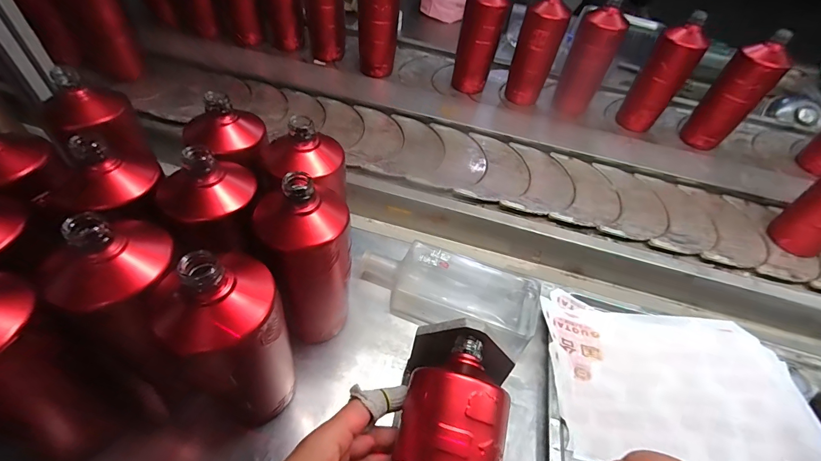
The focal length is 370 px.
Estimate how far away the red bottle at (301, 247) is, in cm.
37.7
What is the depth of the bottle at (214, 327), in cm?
31.3
